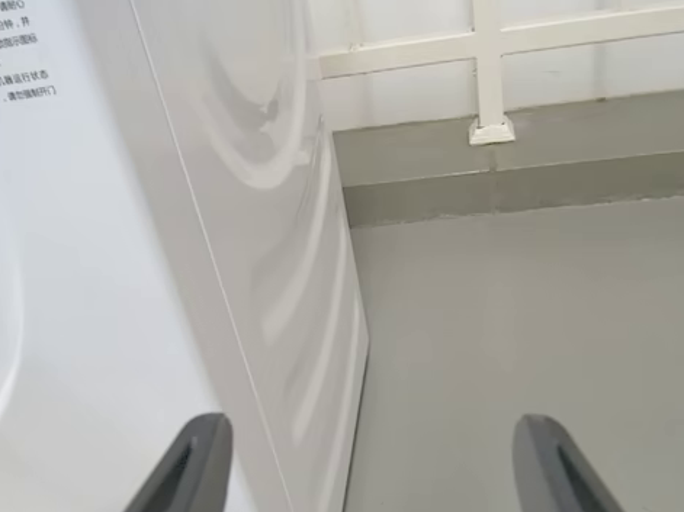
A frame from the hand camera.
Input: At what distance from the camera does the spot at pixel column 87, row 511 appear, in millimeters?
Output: 419
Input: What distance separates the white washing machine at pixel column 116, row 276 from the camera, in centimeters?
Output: 32.7
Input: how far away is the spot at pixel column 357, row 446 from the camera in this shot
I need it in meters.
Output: 0.697
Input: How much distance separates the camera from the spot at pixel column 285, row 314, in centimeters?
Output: 49.8
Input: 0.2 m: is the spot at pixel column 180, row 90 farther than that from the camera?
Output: Yes
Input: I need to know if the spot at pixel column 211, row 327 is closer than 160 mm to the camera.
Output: No
